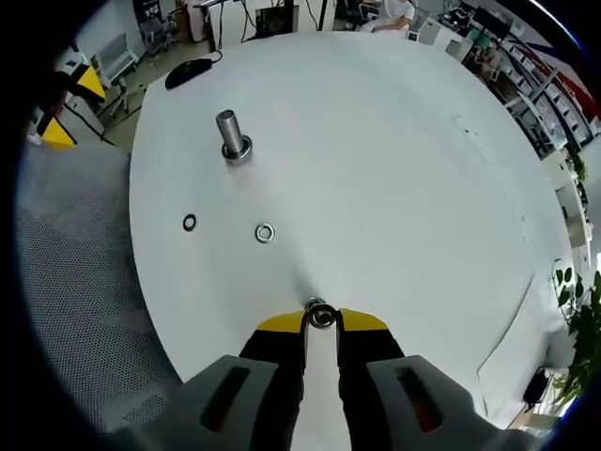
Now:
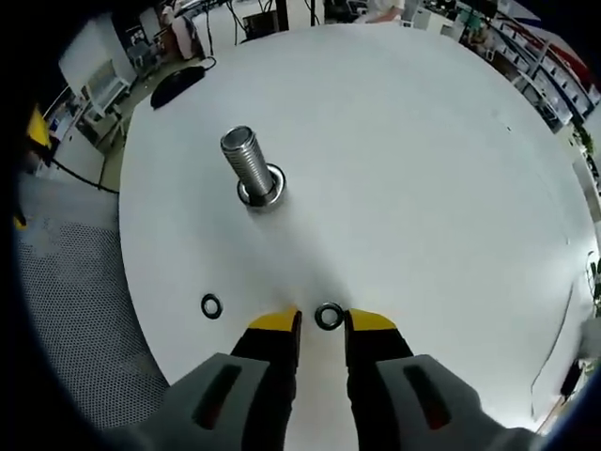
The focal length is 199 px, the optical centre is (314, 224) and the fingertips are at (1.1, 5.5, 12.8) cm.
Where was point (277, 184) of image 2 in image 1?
[246, 147]
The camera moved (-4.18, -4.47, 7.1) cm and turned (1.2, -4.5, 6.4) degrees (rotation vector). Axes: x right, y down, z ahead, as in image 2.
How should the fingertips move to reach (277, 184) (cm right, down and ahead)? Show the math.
Match in image 1: (246, 147)
Lens distortion: too large to triangulate
Depth by eye ≈ 13.6 cm
Right of the camera = (x − centre x) × depth ÷ focal length = (277 − 314) × 13.6 ÷ 199 = -2.5 cm
Down from the camera = (y − centre y) × depth ÷ focal length = (184 − 224) × 13.6 ÷ 199 = -2.7 cm
From the fingertips = (right, down, depth) − fingertips = (-2.5, -2.7, 13.6) − (1.1, 5.5, 12.8) = (-3.6, -8.2, 0.8) cm
If I closed now, would that point be between the fingertips? no
